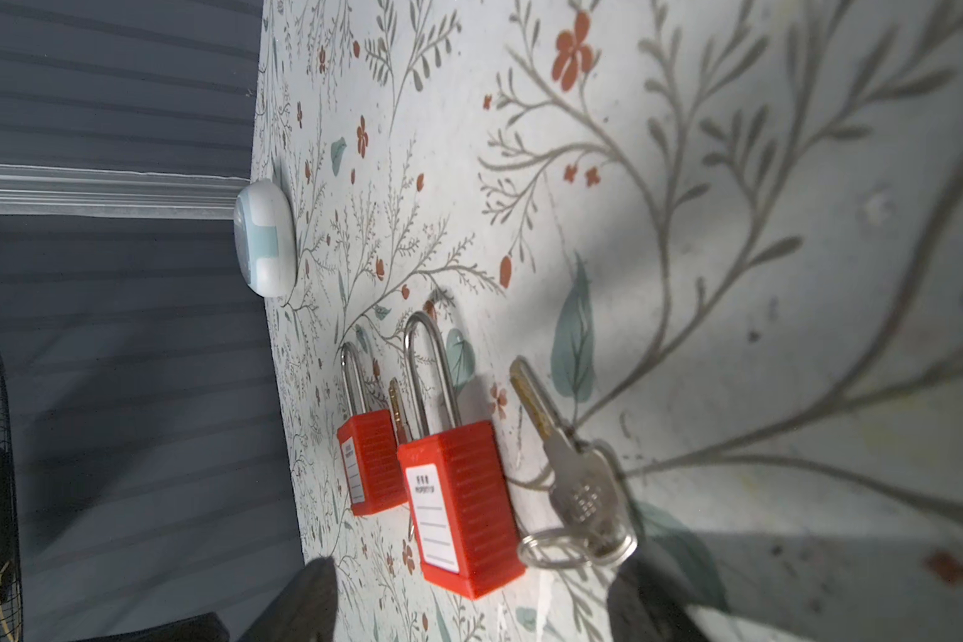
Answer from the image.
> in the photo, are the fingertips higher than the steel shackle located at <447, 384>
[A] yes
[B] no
B
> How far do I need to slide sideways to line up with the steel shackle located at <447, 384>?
Left 0.8 cm
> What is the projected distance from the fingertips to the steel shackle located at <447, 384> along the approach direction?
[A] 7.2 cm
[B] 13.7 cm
A
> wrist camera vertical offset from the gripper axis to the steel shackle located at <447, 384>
Up 0.4 cm
